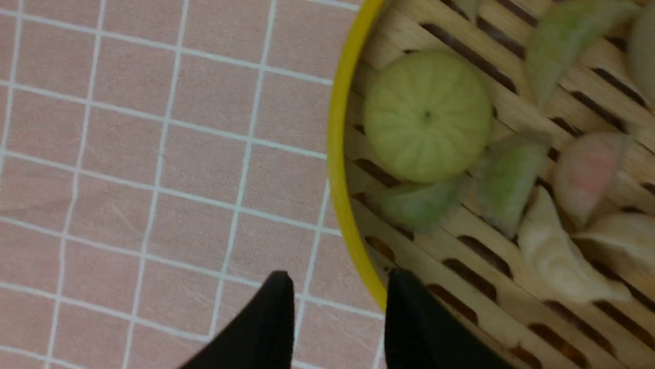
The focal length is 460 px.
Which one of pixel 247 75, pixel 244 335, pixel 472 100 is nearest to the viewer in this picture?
pixel 244 335

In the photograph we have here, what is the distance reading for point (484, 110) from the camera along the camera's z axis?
0.19 meters

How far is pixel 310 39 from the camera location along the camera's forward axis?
0.24 m

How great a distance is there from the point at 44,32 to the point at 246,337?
0.24 m

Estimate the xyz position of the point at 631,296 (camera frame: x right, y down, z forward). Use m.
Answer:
(0.137, 0.048, 0.211)

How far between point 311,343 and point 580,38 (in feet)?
0.64

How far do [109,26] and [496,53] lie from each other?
0.651 ft

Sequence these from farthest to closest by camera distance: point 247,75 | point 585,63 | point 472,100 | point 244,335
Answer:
1. point 247,75
2. point 585,63
3. point 472,100
4. point 244,335

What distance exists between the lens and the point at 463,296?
0.733 ft

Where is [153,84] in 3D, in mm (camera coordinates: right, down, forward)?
(-94, -57, 248)

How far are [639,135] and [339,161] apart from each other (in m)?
0.14

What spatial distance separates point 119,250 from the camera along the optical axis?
25.9cm

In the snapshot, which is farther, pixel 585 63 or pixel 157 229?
pixel 157 229

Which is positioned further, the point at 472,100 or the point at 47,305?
the point at 47,305

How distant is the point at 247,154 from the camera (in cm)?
24.7

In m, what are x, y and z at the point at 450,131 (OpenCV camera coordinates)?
(0.049, -0.024, 0.187)

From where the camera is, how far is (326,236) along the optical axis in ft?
0.81

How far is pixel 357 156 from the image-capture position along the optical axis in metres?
0.22

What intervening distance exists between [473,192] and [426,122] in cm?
5.1

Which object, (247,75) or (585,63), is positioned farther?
(247,75)

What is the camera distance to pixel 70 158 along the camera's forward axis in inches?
10.04

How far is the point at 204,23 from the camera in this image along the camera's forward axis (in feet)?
0.80

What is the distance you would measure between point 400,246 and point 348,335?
0.207 feet
